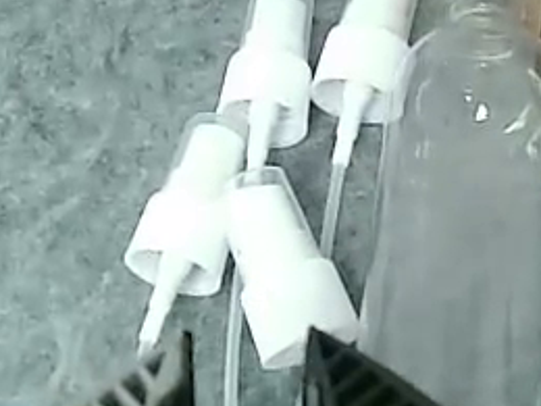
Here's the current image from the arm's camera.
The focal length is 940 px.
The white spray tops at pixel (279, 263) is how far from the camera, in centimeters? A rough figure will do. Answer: 20 cm
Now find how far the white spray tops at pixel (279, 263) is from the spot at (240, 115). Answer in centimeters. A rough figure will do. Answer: 5 cm
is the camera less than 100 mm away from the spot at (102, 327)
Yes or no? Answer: no
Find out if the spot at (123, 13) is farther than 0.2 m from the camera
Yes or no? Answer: yes
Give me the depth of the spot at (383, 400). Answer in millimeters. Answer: 114 mm
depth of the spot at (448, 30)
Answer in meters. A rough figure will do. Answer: 0.24 m
